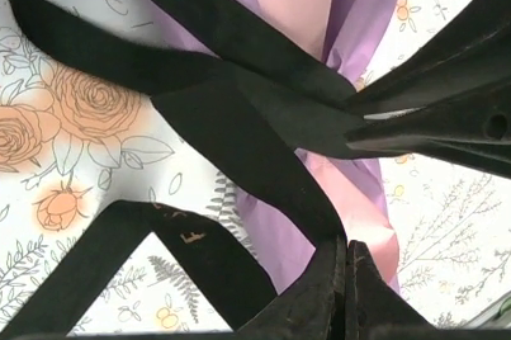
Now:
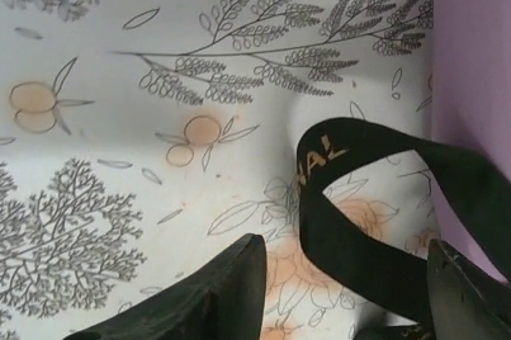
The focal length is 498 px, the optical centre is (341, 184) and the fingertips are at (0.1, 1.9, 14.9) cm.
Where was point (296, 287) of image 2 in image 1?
[68, 144]
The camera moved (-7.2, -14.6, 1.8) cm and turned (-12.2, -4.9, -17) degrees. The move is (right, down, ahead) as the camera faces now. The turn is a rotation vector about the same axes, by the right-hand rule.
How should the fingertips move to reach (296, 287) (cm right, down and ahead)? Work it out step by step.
Same point in image 1: (68, 144)
Lens distortion: small
With the camera's turn undone = (68, 144) rotated by (12.2, 4.9, 17) degrees = (146, -36)
Disparity in y = -36 - 287 = -323 px
Pixels from centre = -36 - 184 = -220 px
Depth = (focal length × move down - pixels from centre × move ahead) / disparity = (498 × (-14.6) - (-220) × 1.8) / (-323) = (-7270.8 - (-396)) / (-323) = -6874.8 / (-323) = 21.3 cm
Right of the camera = (x - centre x) × depth / focal length = (296 - 341) × 21.3 / 498 = -1.9 cm
Down from the camera = (y - centre y) × depth / focal length = (287 - 184) × 21.3 / 498 = 4.4 cm
From the fingertips = (right, down, depth) - fingertips = (-1.9, 4.4, 21.3) - (0.1, 1.9, 14.9) = (-2.0, 2.5, 6.4) cm
Is that point where the fingertips would close? no
